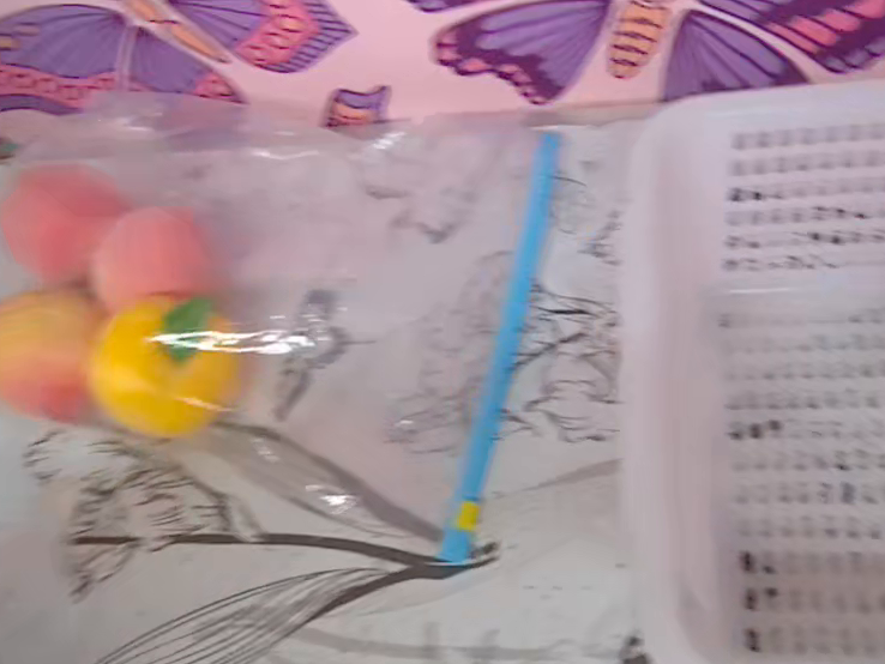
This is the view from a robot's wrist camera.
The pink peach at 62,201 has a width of 5.9 centimetres.
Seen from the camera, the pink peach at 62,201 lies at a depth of 45.8 centimetres.
